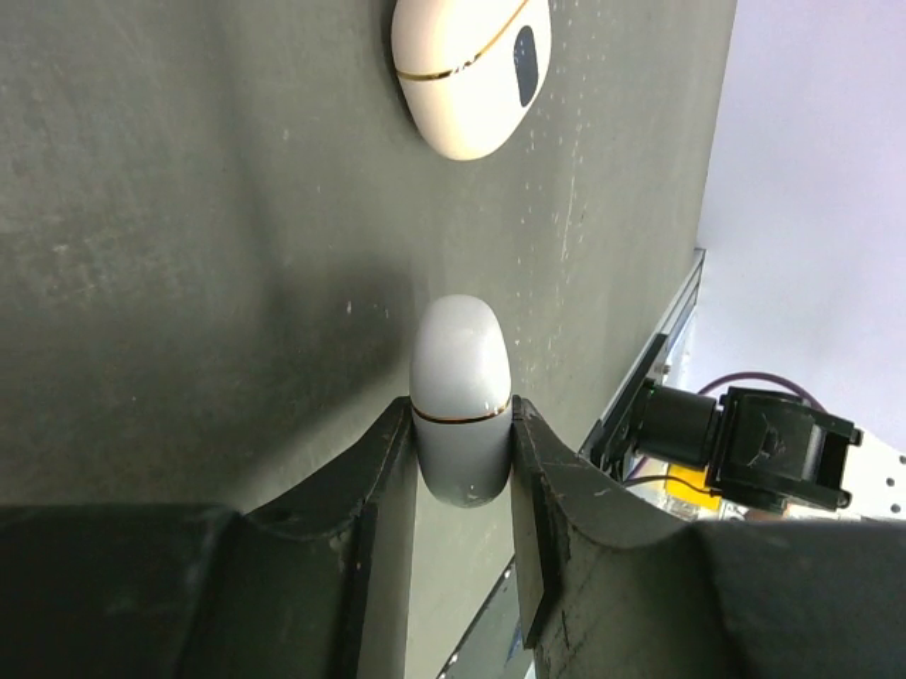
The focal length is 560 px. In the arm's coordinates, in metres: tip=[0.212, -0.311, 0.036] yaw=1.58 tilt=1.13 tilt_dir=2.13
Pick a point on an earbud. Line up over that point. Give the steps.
Earbud: at (460, 382)
Where the gripper would land: (392, 392)
Gap right in the image ≈ -0.020 m (measured parallel to the ground, though from here the point appears right of the landing spot)
Gap up in the image ≈ 0.020 m
Image right, in the arm's axes = (cos(yaw), sin(yaw)) = (cos(1.58), sin(1.58)) = (-0.009, 1.000)
Image up, in the arm's axes = (-sin(yaw), cos(yaw)) = (-1.000, -0.009)
Move = gap right · image right + gap up · image up = -0.020 · (-0.009, 1.000) + 0.020 · (-1.000, -0.009) = (-0.020, -0.020) m
Target = tip + move = (0.212, -0.311) + (-0.020, -0.020) = (0.192, -0.331) m
Distance to move = √((-0.020)² + (-0.020)²) = 0.028 m
Already lined up (within 0.02 m)? 0.028 ≥ 0.02, so no
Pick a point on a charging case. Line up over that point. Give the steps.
Charging case: at (470, 57)
Where the gripper would land: (392, 392)
Gap right in the image ≈ 0.002 m
Gap up in the image ≈ 0.086 m
Image right, in the arm's axes = (cos(yaw), sin(yaw)) = (cos(1.58), sin(1.58)) = (-0.009, 1.000)
Image up, in the arm's axes = (-sin(yaw), cos(yaw)) = (-1.000, -0.009)
Move = gap right · image right + gap up · image up = 0.002 · (-0.009, 1.000) + 0.086 · (-1.000, -0.009) = (-0.086, 0.001) m
Target = tip + move = (0.212, -0.311) + (-0.086, 0.001) = (0.126, -0.310) m
Distance to move = √((-0.086)² + 0.001²) = 0.086 m
Already lined up (within 0.02 m)? 0.086 ≥ 0.02, so no
